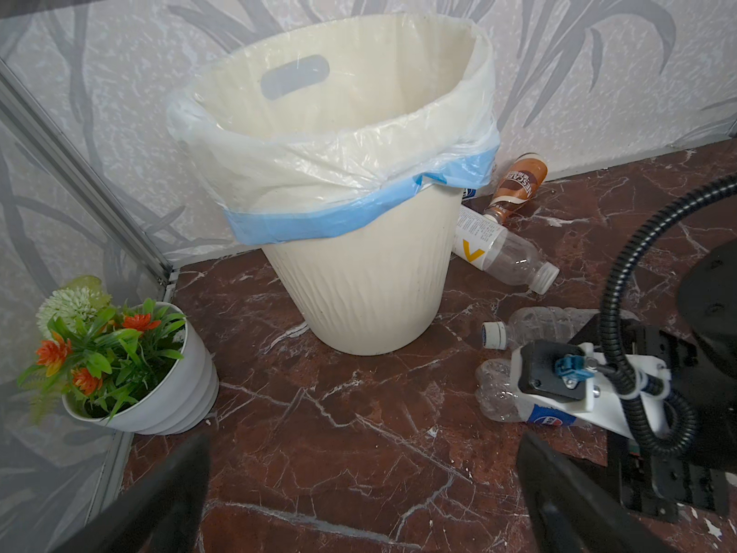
how far ahead of the gripper tips is the flower pot at pixel (171, 383) along its axis
Use a full sentence. Measured along the approach axis, the fingertips are short of the flower pot at pixel (171, 383) by 0.179 meters.
hmm, the flower pot at pixel (171, 383)... left of my hand or right? Use a full sentence. To grasp the flower pot at pixel (171, 383), the jaws have to slide left.
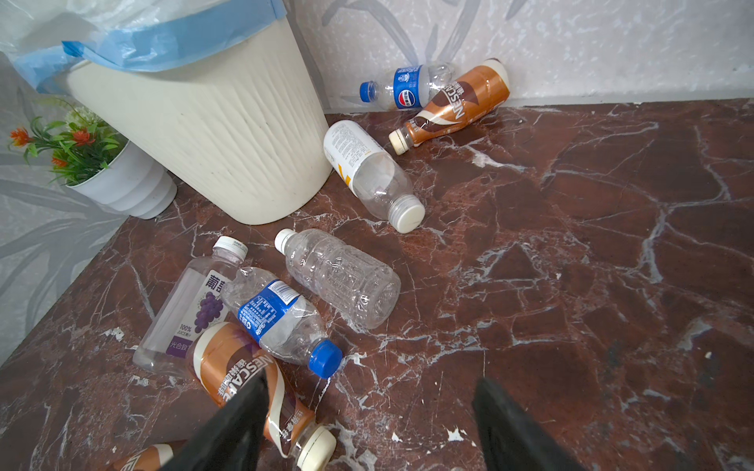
how far ahead of the gripper tips is the brown-labelled bottle at pixel (220, 363) along its axis
Use a full sentence. Measured along the approach axis, the fingertips are short of the brown-labelled bottle at pixel (220, 363) by 0.114 meters.
hmm, the brown-labelled bottle at pixel (220, 363)... left of my hand or right? Use a full sentence. To grasp the brown-labelled bottle at pixel (220, 363), the jaws have to slide left.
